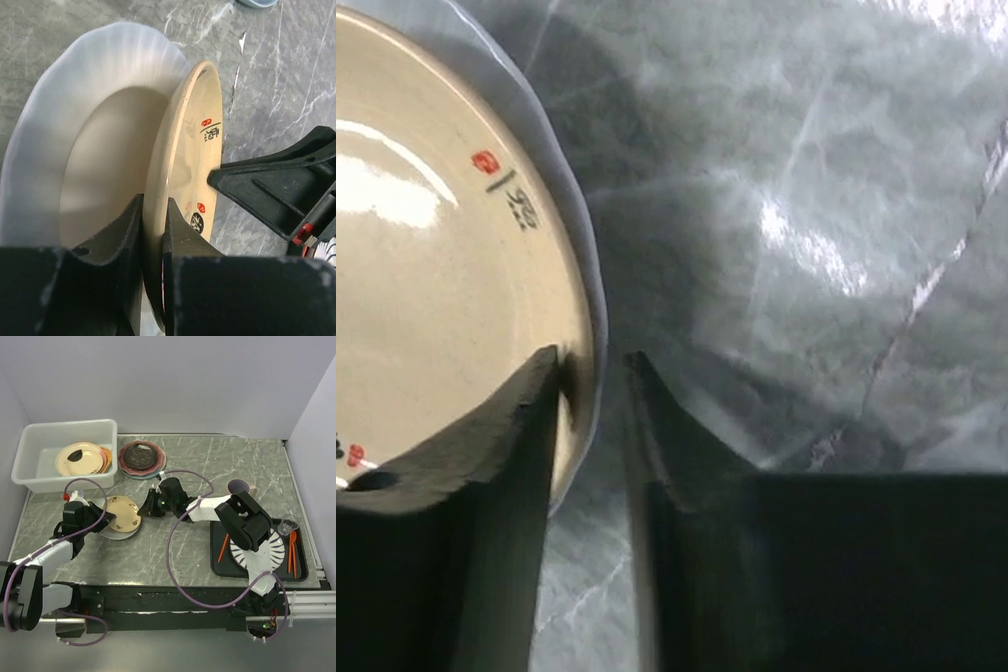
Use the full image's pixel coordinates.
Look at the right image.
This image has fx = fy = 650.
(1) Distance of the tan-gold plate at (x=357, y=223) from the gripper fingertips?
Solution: 7.8cm
